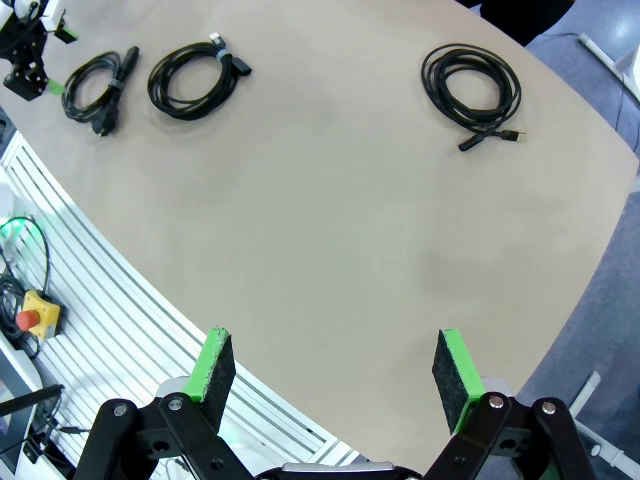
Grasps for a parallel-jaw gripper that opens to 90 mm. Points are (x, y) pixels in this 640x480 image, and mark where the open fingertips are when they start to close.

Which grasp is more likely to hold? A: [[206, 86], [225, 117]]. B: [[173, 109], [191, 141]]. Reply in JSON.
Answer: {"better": "A", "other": "finger_hits_object"}

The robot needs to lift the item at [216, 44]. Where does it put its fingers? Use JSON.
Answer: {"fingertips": [[180, 46], [199, 68]]}

